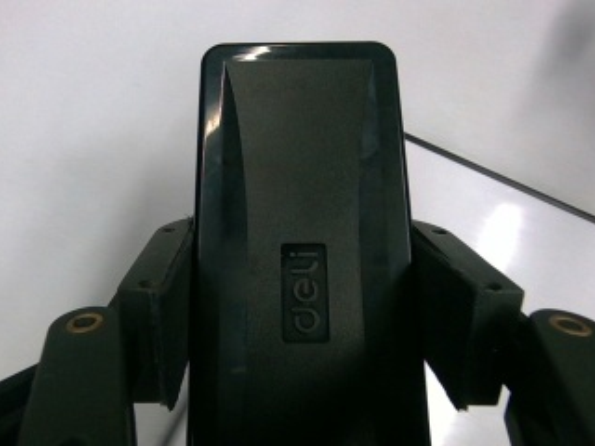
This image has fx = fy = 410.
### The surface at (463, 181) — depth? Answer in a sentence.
The photo places the surface at (463, 181) at a depth of 0.192 m.

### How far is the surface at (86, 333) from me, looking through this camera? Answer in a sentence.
In camera coordinates, the surface at (86, 333) has a depth of 0.058 m.

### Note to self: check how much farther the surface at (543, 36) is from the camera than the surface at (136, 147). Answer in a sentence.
With the surface at (136, 147) set to zero depth, the surface at (543, 36) sits at 0.039 m.

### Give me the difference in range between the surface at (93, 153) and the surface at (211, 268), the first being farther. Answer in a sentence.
The offset in depth of the surface at (93, 153) relative to the surface at (211, 268) is 0.108 m.

